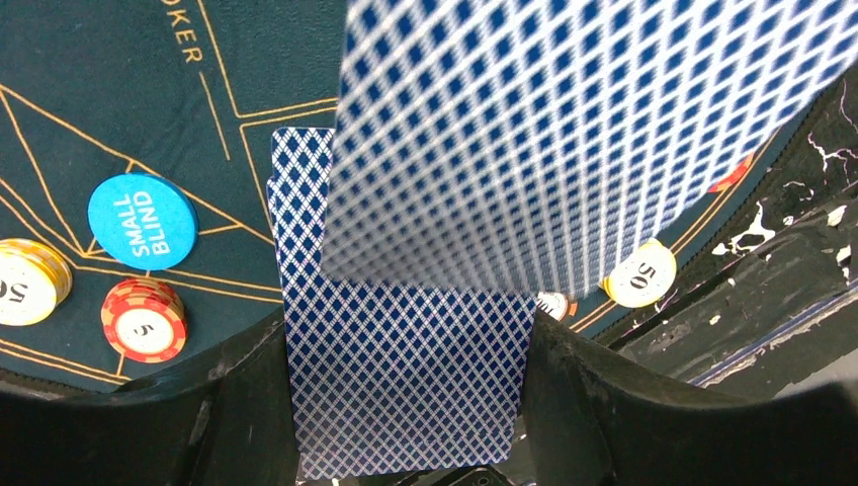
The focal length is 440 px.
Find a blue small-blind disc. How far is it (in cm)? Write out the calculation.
Location: (141, 213)
Endpoints: (89, 221), (196, 221)
Span in the image = 196 - 89 = 107 px
Actual span ≈ 5.1 cm
Distance from the camera = focal length × actual span / span in the image = 440 × 5.1 / 107 = 21.0 cm
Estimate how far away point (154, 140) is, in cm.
20.5
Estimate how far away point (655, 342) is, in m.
0.30
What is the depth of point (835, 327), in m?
0.30
